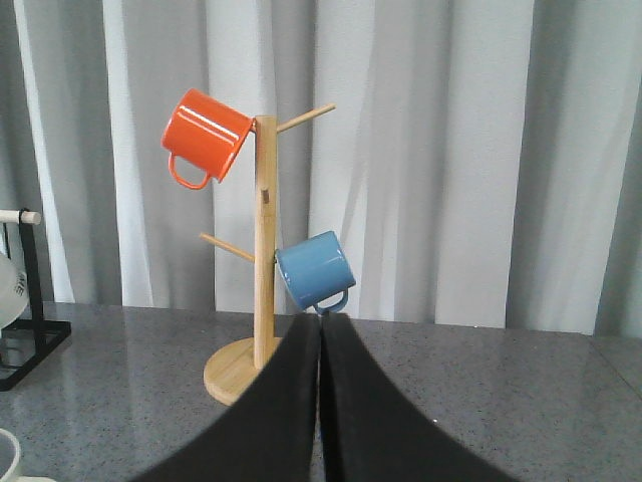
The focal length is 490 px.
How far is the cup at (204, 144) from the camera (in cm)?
43.7
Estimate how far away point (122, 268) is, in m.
0.71
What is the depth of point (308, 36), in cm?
61.5
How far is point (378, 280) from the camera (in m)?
0.69
